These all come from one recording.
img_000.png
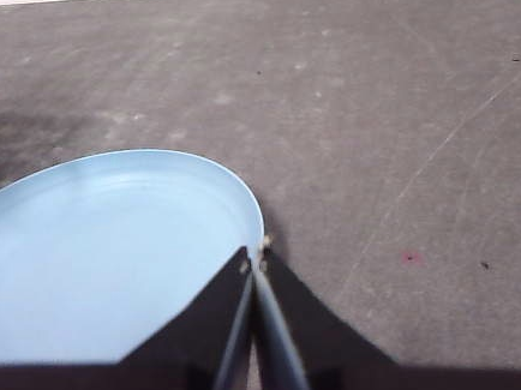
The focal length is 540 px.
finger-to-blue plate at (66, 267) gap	21.5 centimeters
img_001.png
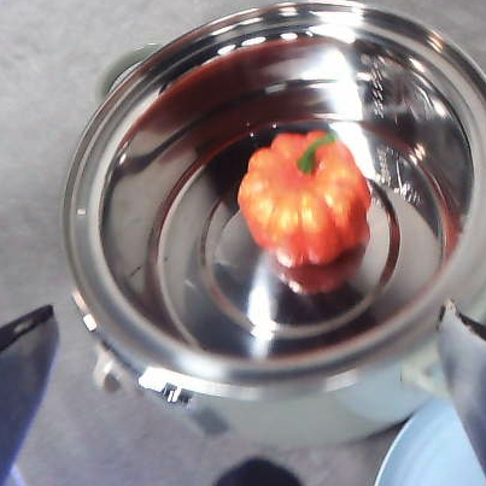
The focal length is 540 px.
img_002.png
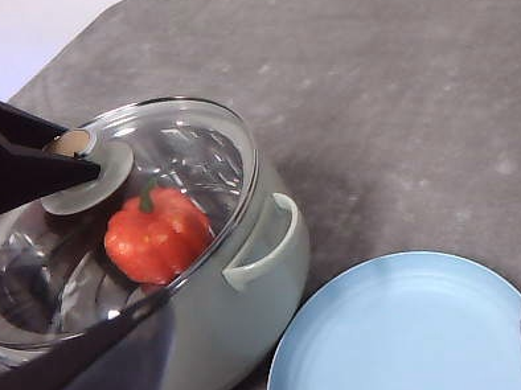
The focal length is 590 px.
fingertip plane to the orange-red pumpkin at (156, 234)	30.4 centimeters
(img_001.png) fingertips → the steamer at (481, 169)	17.6 centimeters
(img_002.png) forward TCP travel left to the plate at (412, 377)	23.3 centimeters
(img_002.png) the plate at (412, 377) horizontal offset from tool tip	4.5 centimeters right
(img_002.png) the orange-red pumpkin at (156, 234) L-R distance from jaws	14.8 centimeters left
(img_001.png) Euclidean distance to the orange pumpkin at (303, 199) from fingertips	18.0 centimeters
